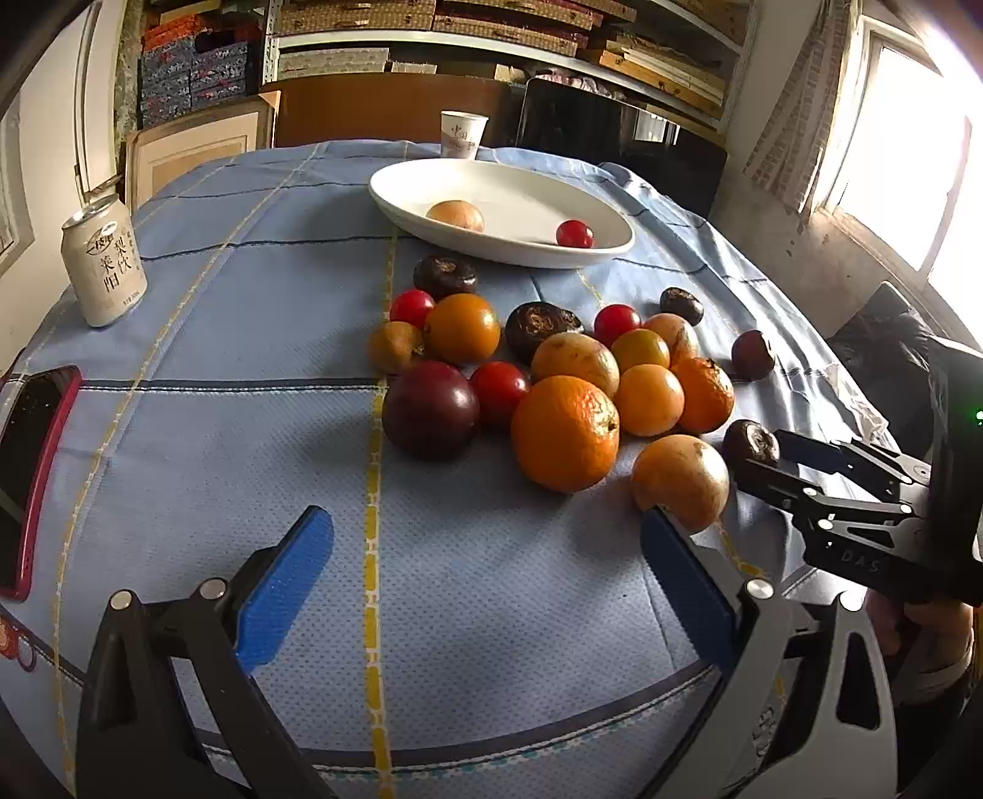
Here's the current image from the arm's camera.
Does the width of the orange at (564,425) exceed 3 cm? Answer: Yes
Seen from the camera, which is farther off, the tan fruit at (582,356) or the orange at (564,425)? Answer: tan fruit
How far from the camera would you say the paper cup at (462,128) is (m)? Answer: 0.448
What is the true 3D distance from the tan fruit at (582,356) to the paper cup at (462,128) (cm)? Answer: 48.0
